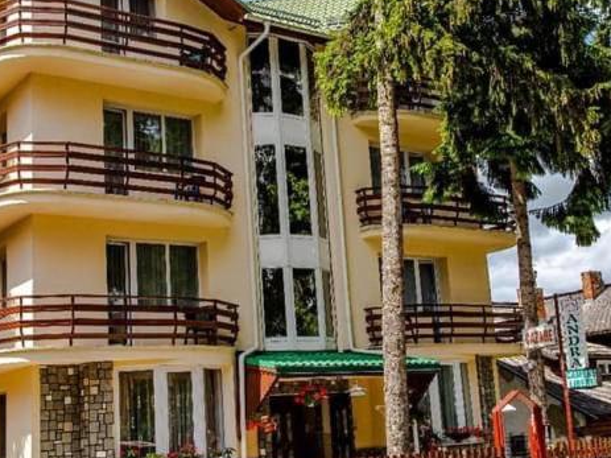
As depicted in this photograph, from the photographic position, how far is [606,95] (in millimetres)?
17114

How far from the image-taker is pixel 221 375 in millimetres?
18778

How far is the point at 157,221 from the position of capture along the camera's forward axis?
62.4 ft

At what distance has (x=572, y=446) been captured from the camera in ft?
52.4

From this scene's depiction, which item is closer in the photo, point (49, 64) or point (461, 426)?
point (49, 64)

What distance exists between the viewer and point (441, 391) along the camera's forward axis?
72.7ft

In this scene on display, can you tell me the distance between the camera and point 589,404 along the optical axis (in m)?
30.2

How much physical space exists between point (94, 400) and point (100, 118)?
6206 millimetres

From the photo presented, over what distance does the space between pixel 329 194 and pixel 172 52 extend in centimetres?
517

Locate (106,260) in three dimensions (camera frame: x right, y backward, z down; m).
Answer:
(-4.33, -18.80, 0.68)

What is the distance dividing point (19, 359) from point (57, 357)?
712 millimetres

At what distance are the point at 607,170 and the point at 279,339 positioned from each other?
27.0 feet

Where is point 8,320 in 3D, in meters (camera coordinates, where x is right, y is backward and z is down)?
(-6.40, -18.74, 1.96)

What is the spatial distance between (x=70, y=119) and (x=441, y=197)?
27.5ft

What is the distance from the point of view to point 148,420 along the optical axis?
1781cm

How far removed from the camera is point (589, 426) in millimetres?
31248

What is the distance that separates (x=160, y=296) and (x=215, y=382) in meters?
2.29

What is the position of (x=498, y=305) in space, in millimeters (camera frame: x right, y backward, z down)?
(5089, -22610, 2018)

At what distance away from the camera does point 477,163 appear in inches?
724

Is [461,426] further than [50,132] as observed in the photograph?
Yes
